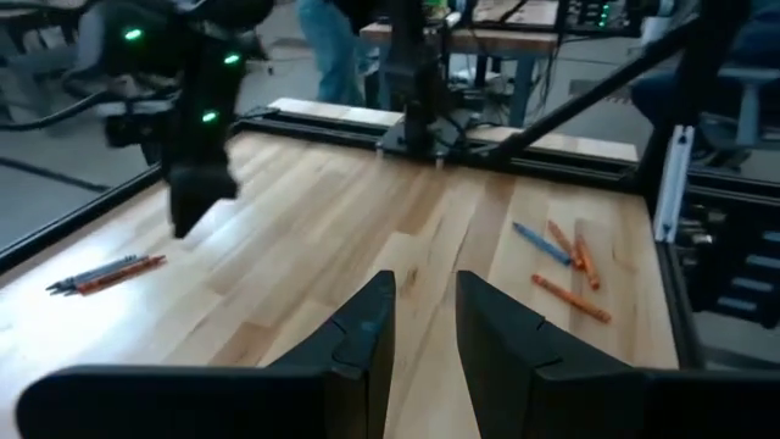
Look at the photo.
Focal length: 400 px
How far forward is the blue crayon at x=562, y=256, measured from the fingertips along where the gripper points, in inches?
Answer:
About 13.1 inches.
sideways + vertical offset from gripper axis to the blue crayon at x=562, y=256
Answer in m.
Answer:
The gripper should go 0.191 metres right and 0.143 metres down.
